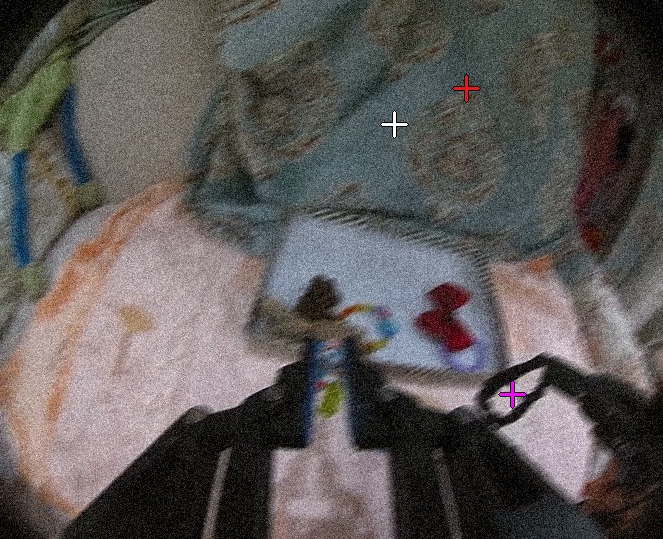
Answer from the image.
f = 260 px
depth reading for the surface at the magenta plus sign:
266 millimetres
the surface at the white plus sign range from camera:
354 millimetres
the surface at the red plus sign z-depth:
317 millimetres
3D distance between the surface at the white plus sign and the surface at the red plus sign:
175 millimetres
